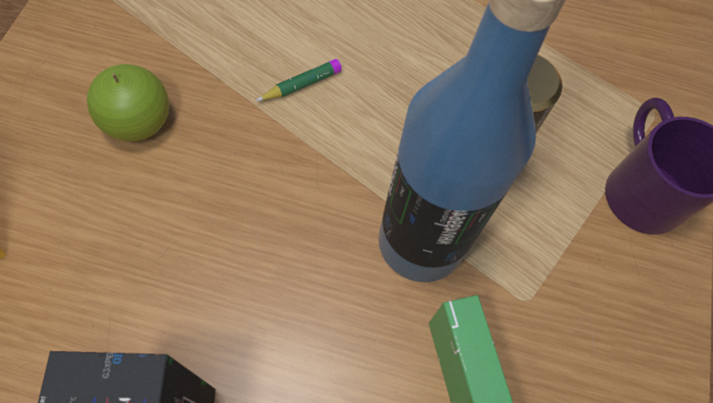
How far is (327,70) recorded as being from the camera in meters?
0.560

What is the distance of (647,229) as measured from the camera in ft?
1.676

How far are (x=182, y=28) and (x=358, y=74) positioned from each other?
185mm

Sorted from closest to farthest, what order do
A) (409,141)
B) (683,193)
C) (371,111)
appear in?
(409,141) < (683,193) < (371,111)

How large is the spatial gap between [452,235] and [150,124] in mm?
280

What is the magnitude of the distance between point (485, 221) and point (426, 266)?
79 mm

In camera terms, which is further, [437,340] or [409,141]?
[437,340]

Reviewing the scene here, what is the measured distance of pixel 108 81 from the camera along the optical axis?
486 millimetres

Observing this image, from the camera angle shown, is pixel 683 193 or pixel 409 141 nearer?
pixel 409 141

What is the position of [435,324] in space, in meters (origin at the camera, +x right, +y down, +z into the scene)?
(0.061, 0.095, 0.451)

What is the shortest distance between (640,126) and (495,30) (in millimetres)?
346

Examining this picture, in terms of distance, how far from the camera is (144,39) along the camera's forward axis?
0.581 meters

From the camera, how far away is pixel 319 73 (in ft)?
1.832

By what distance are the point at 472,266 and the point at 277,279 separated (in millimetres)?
167

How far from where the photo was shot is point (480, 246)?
1.660 feet

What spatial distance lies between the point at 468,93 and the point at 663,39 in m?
0.441

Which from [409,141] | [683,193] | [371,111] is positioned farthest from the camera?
[371,111]

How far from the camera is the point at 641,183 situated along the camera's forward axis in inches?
18.79

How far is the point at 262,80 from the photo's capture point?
567mm

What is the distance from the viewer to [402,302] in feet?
1.584

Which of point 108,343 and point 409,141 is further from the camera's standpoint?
point 108,343

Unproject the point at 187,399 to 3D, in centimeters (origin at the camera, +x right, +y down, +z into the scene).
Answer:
(-10.4, 12.2, 35.8)

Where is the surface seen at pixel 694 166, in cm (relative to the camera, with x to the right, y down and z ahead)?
(29.7, -3.1, 51.2)
